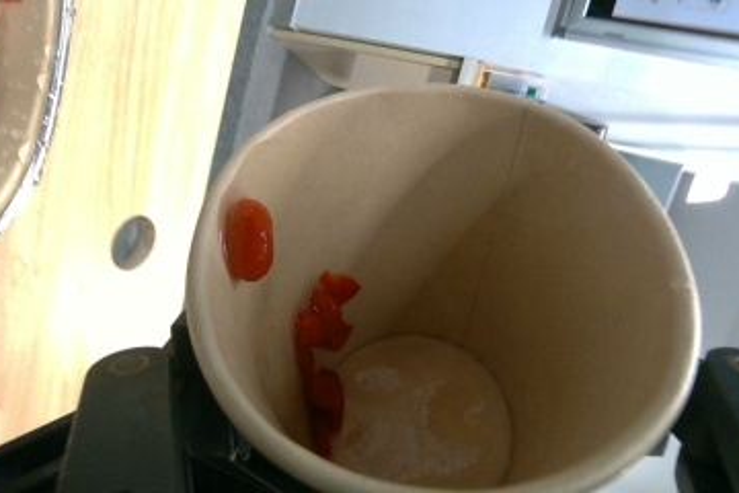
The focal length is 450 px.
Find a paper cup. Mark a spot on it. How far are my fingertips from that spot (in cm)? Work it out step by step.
Where the fingertips would meet: at (407, 272), depth ~ 11.2 cm
Paper cup: at (442, 288), depth ~ 16.2 cm
Forward = object depth - fingertip depth = 16.2 - 11.2 = 5.0 cm
Right of the fingertips ~ 1.7 cm
Down from the fingertips ~ 0.9 cm
Distance = sqrt(forward**2 + right**2 + down**2) = sqrt(5.0**2 + 1.7**2 + 0.9**2) = 5.4 cm
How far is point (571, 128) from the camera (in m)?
0.093
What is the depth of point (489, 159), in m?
0.116
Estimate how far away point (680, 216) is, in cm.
171.5
